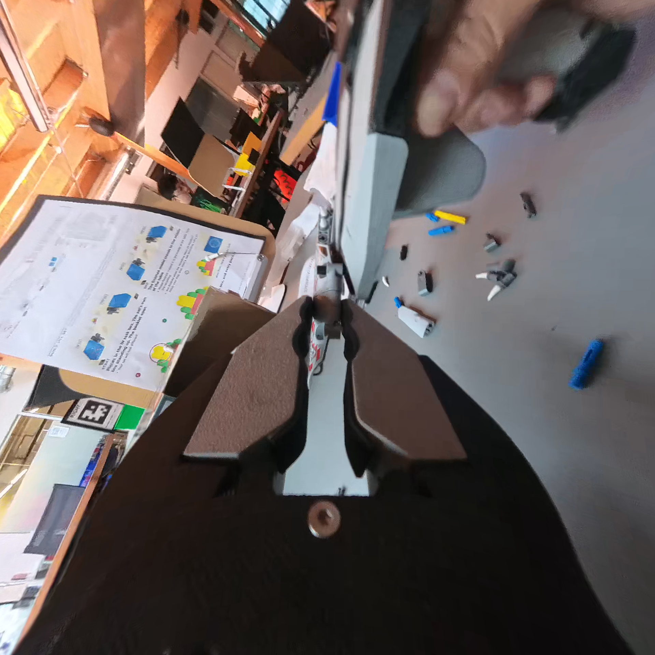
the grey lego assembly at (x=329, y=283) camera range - 13.5 centimetres
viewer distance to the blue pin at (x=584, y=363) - 12.8 centimetres
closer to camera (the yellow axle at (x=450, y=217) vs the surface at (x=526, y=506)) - the surface at (x=526, y=506)
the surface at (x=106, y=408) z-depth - 198.7 centimetres
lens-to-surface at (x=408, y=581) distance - 4.3 centimetres
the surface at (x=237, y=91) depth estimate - 465.4 centimetres
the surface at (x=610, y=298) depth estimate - 13.4 centimetres
